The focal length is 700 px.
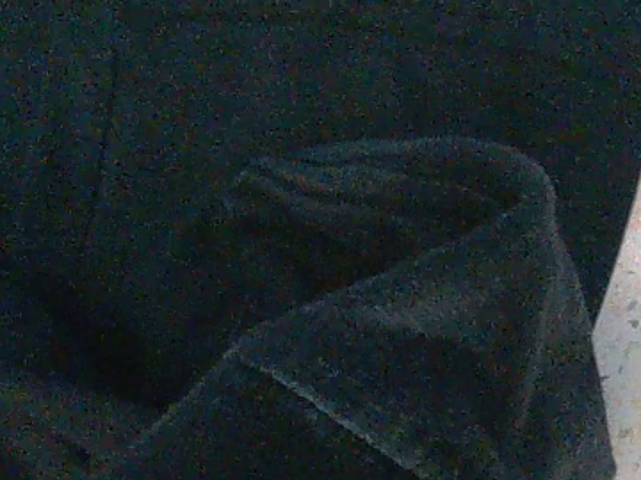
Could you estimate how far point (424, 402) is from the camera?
86 millimetres

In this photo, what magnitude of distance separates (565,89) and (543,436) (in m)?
0.08

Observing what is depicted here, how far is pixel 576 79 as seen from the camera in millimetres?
160

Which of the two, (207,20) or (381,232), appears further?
(207,20)

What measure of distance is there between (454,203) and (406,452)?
0.271 feet

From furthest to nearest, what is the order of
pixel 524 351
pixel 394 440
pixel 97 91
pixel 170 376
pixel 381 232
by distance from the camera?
pixel 97 91 → pixel 170 376 → pixel 381 232 → pixel 524 351 → pixel 394 440

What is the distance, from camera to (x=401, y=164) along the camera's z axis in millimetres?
159

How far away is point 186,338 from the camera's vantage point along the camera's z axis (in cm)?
18.2

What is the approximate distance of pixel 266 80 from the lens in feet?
0.60

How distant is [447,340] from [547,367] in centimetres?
3.3

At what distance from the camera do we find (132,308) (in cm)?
19.0

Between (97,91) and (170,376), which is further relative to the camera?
(97,91)

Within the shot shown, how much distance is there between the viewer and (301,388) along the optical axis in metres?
0.08

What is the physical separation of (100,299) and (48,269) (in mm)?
20

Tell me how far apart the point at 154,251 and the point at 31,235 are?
0.04 metres

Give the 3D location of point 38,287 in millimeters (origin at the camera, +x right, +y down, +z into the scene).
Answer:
(-79, 14, 203)

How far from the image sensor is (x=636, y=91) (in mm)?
155

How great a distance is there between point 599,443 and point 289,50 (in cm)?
12.0

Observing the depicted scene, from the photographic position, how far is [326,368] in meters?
0.08

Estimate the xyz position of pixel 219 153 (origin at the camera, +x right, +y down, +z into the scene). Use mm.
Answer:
(-26, -22, 186)

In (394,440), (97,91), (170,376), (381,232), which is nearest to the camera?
(394,440)

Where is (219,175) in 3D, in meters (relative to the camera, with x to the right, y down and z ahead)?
(-0.026, -0.016, 0.185)

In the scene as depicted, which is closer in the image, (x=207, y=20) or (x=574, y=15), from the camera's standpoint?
(x=574, y=15)
